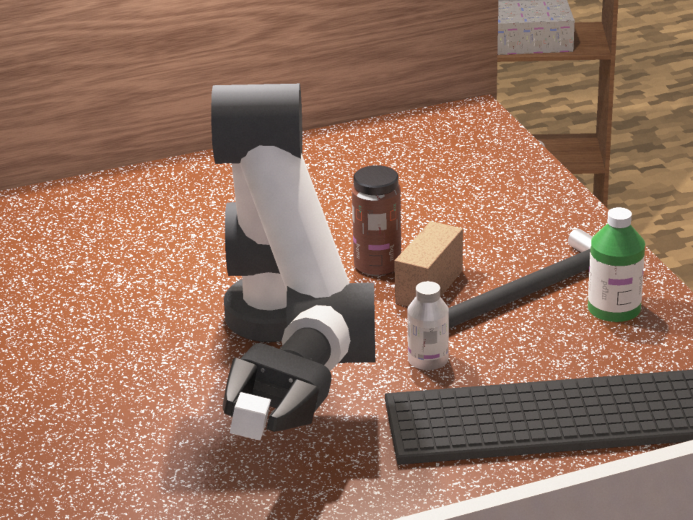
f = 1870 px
Is distance camera to the hammer seen at (526, 282) smaller than 6 meters? Answer: Yes.
Let me know the depth of the box seen at (429, 261). (in m) No need to be exact. Just the number. Answer: 2.5
camera to the jar seen at (376, 219) distance pls
(in m) No need to be exact. Just the number. Answer: 2.5
Compute the norm of the vector from the hammer seen at (526, 282) to the jar seen at (376, 219). (in m) No need to be exact. Just the number. Answer: 0.2
Depth to the keyboard seen at (541, 417), please. (in m) No need to be exact. Just the number. Answer: 2.2
Estimate the camera's range to the surface at (619, 344). (in m) No need to be exact. Just the number. Answer: 2.4
